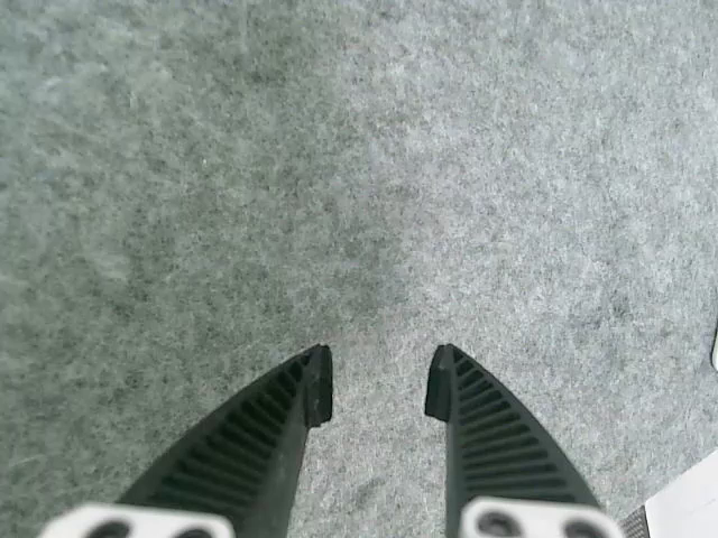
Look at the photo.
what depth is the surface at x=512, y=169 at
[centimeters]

about 20.3cm

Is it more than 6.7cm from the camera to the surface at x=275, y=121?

yes

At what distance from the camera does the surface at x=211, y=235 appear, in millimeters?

about 150mm

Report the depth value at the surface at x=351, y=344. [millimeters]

about 172mm

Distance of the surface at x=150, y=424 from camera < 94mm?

no

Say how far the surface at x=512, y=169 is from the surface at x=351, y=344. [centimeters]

about 9.7cm

